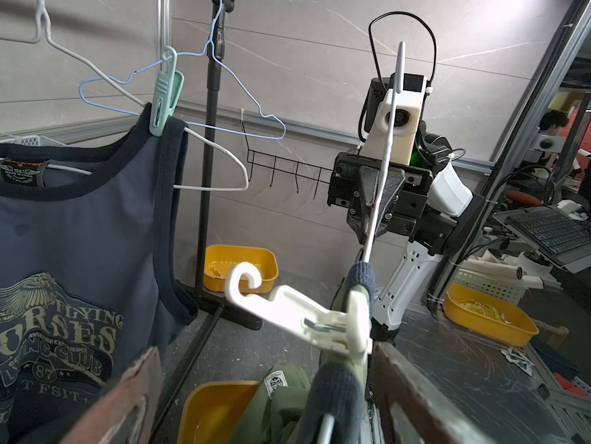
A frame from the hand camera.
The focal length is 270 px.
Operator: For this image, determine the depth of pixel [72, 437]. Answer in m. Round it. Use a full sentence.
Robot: The distance from the camera to pixel [72, 437] is 0.06 metres.
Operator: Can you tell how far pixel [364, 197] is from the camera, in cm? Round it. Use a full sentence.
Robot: Pixel [364, 197] has a depth from the camera of 26 centimetres.
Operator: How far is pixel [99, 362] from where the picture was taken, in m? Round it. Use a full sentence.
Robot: Measured from the camera, pixel [99, 362] is 0.34 metres away.
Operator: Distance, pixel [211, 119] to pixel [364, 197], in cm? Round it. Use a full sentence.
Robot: The distance from pixel [211, 119] to pixel [364, 197] is 42 centimetres.
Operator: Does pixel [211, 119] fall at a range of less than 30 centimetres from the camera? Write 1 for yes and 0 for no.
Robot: 0
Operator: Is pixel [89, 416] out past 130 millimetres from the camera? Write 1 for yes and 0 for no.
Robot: 0
